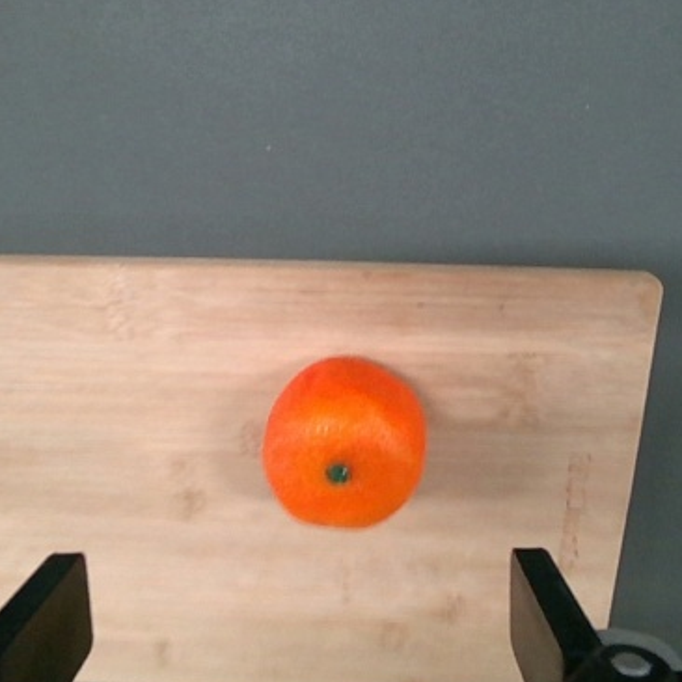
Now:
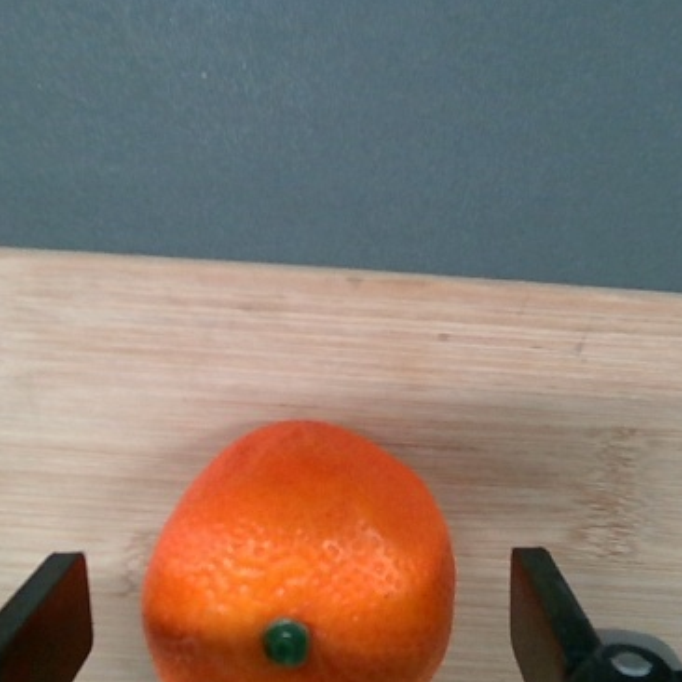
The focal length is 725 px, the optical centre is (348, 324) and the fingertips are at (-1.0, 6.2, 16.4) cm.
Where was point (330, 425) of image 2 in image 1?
[355, 357]
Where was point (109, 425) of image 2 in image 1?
[228, 361]
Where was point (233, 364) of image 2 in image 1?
[298, 324]
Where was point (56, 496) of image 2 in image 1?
[200, 402]
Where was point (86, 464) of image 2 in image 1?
[216, 383]
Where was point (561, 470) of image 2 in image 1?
[492, 377]
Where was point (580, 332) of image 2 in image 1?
[501, 299]
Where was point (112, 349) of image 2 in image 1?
[227, 318]
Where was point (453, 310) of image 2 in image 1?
[425, 289]
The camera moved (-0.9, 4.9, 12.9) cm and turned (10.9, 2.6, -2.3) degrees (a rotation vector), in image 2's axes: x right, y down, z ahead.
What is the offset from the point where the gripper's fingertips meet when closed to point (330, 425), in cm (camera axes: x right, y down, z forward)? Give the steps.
In image 1: (355, 357)
Lens distortion: small
Without the rotation = (355, 357) rotated by (-10.9, -2.6, 2.3) degrees = (318, 498)
Shift in y = 498 − 425 = 73 px
Pixels from centre = 498 − 324 = 174 px
Depth = (focal length × move down − pixels from centre × move ahead) ÷ shift = (725 × 4.9 − 174 × 12.9) ÷ 73 = (3552.5 − 2244.6) ÷ 73 = 1307.9 ÷ 73 = 17.9 cm
Right of the camera = (x − centre x) × depth ÷ focal length = (330 − 348) × 17.9 ÷ 725 = -0.4 cm
Down from the camera = (y − centre y) × depth ÷ focal length = (425 − 324) × 17.9 ÷ 725 = 2.5 cm
From the fingertips = (right, down, depth) − fingertips = (-0.4, 2.5, 17.9) − (-1.0, 6.2, 16.4) = (0.6, -3.7, 1.5) cm
Is that point where the fingertips would close? no
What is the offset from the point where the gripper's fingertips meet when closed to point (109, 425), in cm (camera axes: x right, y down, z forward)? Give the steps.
In image 1: (228, 361)
Lens distortion: small
Without the rotation = (228, 361) rotated by (-10.9, -2.6, 2.3) degrees = (186, 498)
Shift in x = 186 − 109 = 77 px
Pixels from centre = 186 − 348 = -162 px
Depth = (focal length × move right − pixels from centre × move ahead) ÷ shift = (725 × (-0.9) − (-162) × 12.9) ÷ 77 = (-652.5 − (-2089.8)) ÷ 77 = 1437.3 ÷ 77 = 18.7 cm
Right of the camera = (x − centre x) × depth ÷ focal length = (109 − 348) × 18.7 ÷ 725 = -6.2 cm
Down from the camera = (y − centre y) × depth ÷ focal length = (425 − 324) × 18.7 ÷ 725 = 2.6 cm
From the fingertips = (right, down, depth) − fingertips = (-6.2, 2.6, 18.7) − (-1.0, 6.2, 16.4) = (-5.2, -3.6, 2.3) cm
Is that point where the fingertips would close? no
